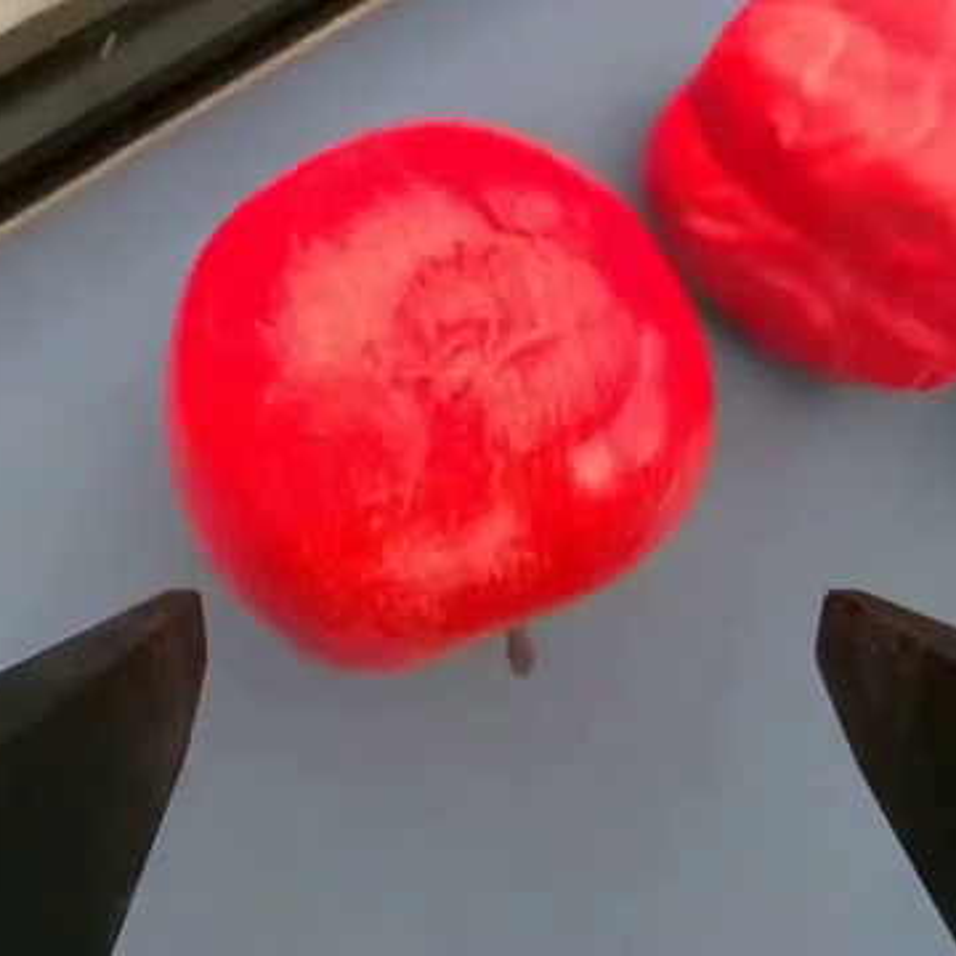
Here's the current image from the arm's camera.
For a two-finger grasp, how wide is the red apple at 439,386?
73 millimeters
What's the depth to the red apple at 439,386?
103 millimeters
